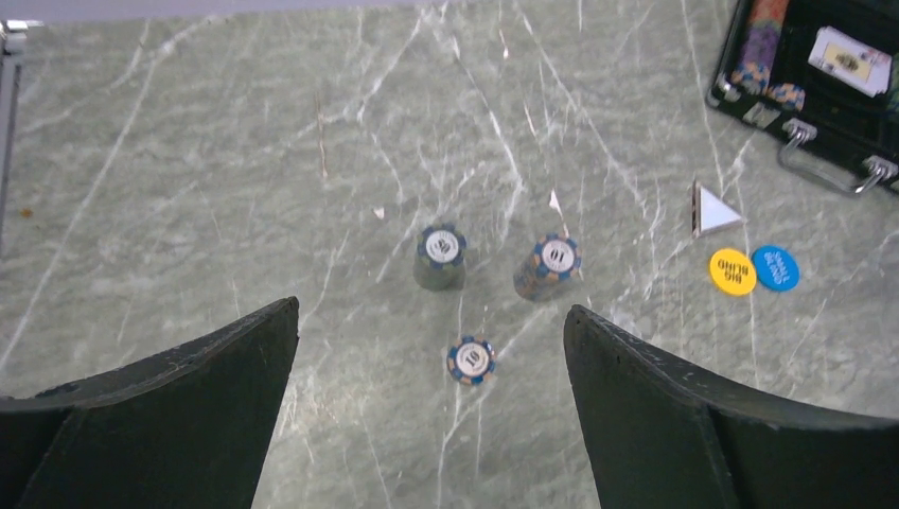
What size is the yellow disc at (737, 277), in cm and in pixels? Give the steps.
Actual size: about 5.1 cm
Edge pixels: (714, 254), (751, 291)
Size in pixels = sqrt((751 - 714)^2 + (291 - 254)^2) = 52 px
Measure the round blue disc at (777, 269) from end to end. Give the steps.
Actual size: about 4.9 cm
Edge pixels: (769, 245), (784, 290)
Size in pixels = sqrt((784 - 769)^2 + (290 - 245)^2) = 47 px
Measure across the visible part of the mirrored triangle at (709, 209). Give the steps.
Actual size: about 4.6 cm
Edge pixels: (692, 209), (733, 209)
Size in pixels = 733 - 692 = 41 px
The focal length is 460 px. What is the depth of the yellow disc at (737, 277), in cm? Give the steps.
Depth = focal length * actual size / size in pixels = 460 * 5.1 / 52 = 45.1 cm
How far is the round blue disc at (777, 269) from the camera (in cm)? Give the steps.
Depth = focal length * actual size / size in pixels = 460 * 4.9 / 47 = 48.0 cm
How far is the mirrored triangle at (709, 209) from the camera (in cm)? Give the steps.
Depth = focal length * actual size / size in pixels = 460 * 4.6 / 41 = 51.6 cm
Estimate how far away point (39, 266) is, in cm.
38.7
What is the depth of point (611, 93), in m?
0.534
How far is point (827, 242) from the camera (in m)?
0.496
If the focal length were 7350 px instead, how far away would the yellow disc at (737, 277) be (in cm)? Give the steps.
Depth = focal length * actual size / size in pixels = 7350 * 5.1 / 52 = 720.9 cm
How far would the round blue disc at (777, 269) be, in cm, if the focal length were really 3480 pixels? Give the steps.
Depth = focal length * actual size / size in pixels = 3480 * 4.9 / 47 = 362.8 cm
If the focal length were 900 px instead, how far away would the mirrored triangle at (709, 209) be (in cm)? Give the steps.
Depth = focal length * actual size / size in pixels = 900 * 4.6 / 41 = 101.0 cm
